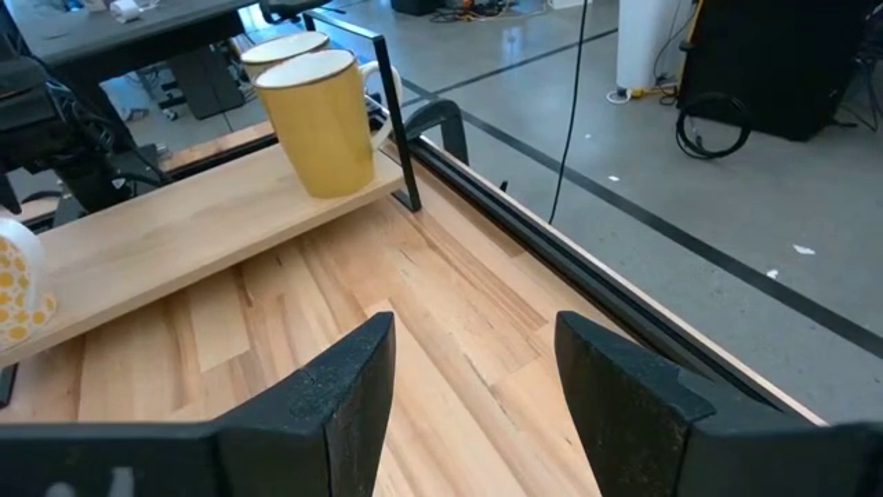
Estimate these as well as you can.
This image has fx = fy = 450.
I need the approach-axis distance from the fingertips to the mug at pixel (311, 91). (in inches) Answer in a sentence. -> The approach-axis offset between the TCP and the mug at pixel (311, 91) is 12.0 inches.
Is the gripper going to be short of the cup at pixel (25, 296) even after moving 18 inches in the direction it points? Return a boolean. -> False
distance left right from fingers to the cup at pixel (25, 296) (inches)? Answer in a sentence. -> The lateral move that lines the hand up with the cup at pixel (25, 296) is 12.9 inches to the left.
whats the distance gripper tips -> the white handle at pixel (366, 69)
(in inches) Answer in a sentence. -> Distance from the claw tips to the white handle at pixel (366, 69) is estimated at 14.2 inches.
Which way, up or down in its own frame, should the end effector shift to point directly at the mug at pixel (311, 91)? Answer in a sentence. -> In gripper coordinates, pointing straight at the mug at pixel (311, 91) requires the gripper to move up.
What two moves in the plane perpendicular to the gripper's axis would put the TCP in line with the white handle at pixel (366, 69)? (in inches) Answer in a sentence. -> The alignment correction needed for the white handle at pixel (366, 69) in gripper coordinates is 3.0 inches to the left and 2.6 inches up.
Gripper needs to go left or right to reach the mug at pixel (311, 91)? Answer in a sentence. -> The mug at pixel (311, 91) lies to the gripper's left.
